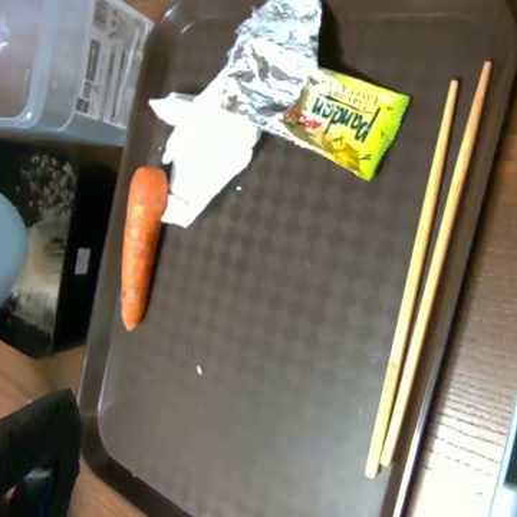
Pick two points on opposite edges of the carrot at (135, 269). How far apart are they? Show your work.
Physical size ≈ 13.3 cm
Edge pixels: (126, 326), (152, 167)
Apparent size = √((152 - 126)² + (326 - 167)²) = 161 px
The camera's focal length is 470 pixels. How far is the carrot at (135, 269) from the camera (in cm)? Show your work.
Depth = focal length · physical size / apparent size = 470 · 13.3 / 161 = 38.8 cm
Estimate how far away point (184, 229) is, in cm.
37.3
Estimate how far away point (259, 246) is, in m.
0.335
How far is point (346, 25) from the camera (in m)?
0.309
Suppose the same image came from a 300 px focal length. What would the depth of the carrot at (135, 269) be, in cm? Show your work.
Depth = focal length · physical size / apparent size = 300 · 13.3 / 161 = 24.8 cm
